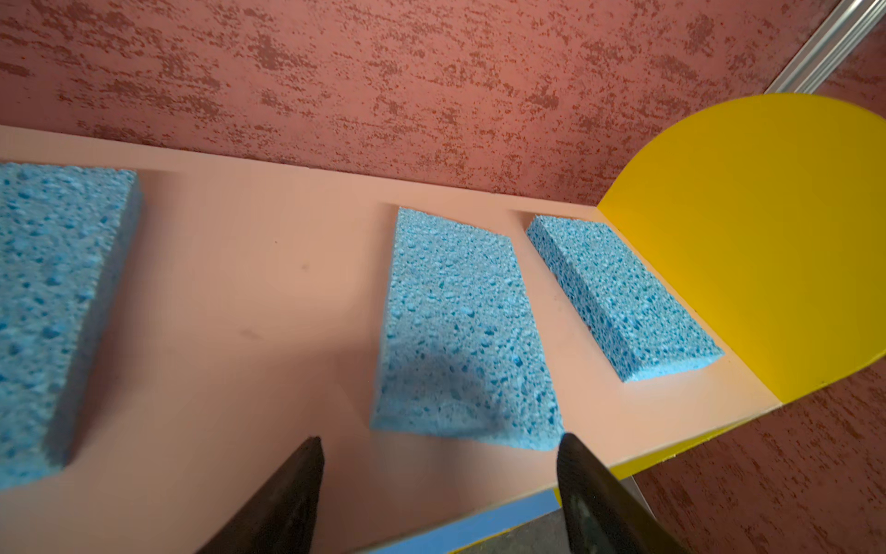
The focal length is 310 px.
- distance gripper fingertips→the light blue sponge at (463, 377) in metres?
- 0.033 m
